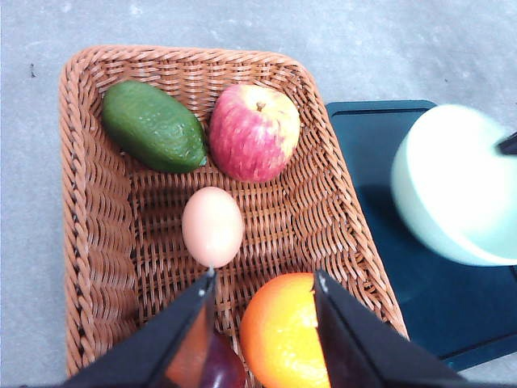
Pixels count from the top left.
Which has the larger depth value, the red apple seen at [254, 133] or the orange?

red apple

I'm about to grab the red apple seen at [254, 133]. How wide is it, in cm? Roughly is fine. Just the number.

7

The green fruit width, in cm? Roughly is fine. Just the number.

5

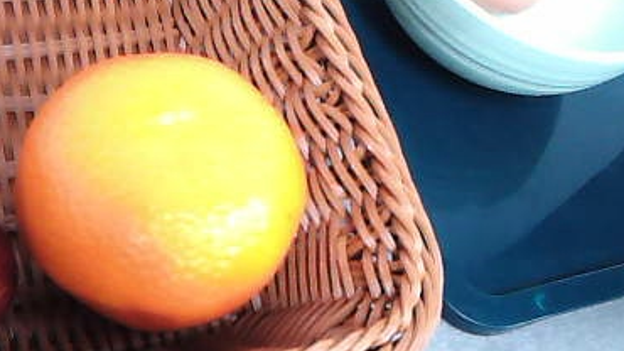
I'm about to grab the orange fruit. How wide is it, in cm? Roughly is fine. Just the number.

7

